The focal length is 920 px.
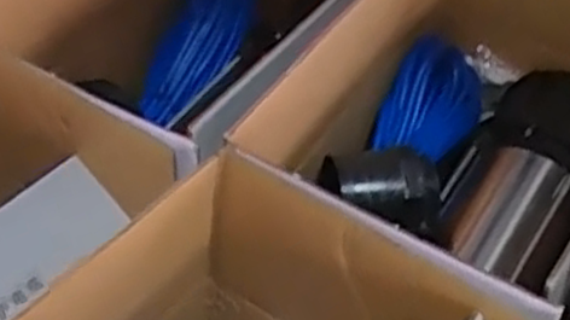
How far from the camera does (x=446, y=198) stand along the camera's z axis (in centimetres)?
79.8

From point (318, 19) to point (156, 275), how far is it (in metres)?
0.229

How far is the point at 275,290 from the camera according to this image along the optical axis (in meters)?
0.647

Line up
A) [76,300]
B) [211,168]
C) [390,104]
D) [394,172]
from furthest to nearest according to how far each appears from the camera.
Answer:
[390,104], [394,172], [211,168], [76,300]

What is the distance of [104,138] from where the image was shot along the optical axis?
0.633 m

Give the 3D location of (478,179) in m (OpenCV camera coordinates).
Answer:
(0.167, 0.017, 0.799)

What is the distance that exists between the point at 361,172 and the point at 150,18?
29.3 cm

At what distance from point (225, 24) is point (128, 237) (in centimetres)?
42.2

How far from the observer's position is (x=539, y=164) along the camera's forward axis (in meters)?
0.799

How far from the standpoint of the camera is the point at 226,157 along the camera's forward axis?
0.572m

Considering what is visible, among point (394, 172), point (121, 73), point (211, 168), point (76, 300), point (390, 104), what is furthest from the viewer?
point (121, 73)

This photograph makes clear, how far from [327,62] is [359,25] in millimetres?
53

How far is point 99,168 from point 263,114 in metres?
0.139

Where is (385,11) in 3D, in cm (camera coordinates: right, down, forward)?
(8.2, -12.0, 74.2)

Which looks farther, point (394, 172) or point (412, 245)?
point (394, 172)

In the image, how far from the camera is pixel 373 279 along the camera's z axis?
0.539 metres

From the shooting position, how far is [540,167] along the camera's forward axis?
31.43 inches

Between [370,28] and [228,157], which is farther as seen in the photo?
[370,28]

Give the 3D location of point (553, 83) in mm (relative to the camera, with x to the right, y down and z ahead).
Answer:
(244, -69, 837)

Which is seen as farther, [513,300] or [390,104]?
[390,104]

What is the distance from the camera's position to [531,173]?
798mm

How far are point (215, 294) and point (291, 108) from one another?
0.462ft

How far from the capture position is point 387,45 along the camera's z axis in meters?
0.797
